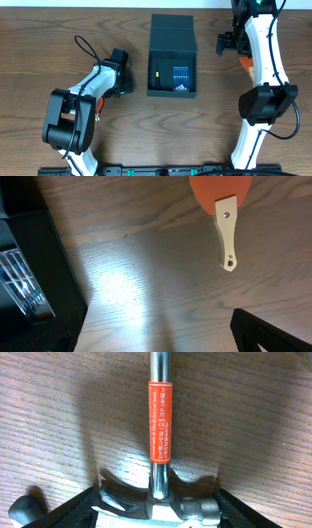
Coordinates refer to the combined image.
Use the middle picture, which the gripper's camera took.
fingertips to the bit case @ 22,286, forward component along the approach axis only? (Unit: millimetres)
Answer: About 137 mm.
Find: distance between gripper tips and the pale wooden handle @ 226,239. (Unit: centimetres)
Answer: About 21.9 cm.
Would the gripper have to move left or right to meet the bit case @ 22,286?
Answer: Left.
